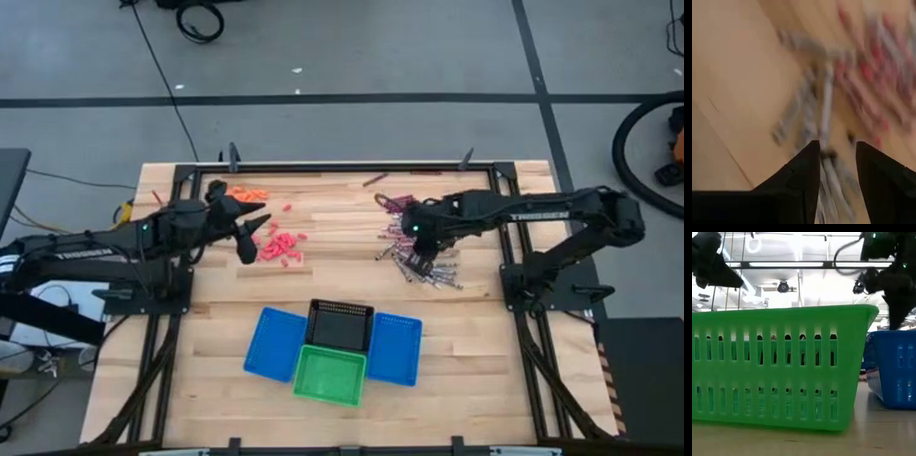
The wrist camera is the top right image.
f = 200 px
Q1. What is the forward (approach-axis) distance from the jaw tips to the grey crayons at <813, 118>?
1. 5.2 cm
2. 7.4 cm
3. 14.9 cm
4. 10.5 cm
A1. 4. 10.5 cm

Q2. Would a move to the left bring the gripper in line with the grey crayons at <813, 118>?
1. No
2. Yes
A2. 2. Yes

